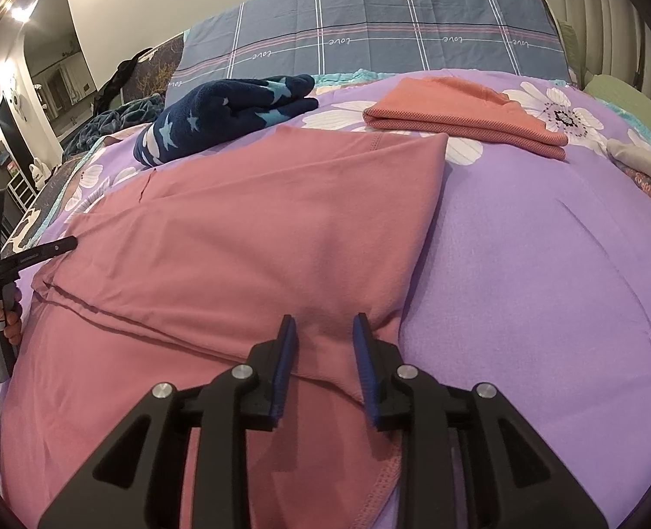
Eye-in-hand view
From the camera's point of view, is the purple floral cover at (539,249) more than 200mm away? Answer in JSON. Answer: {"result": false}
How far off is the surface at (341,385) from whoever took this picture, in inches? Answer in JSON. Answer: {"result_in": 3.5}
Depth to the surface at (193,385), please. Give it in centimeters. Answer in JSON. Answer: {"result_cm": 10.1}
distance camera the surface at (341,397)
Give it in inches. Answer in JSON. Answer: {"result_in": 3.4}
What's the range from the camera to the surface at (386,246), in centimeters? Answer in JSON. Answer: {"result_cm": 12.0}
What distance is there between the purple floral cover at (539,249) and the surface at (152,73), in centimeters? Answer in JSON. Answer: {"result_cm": 141.5}
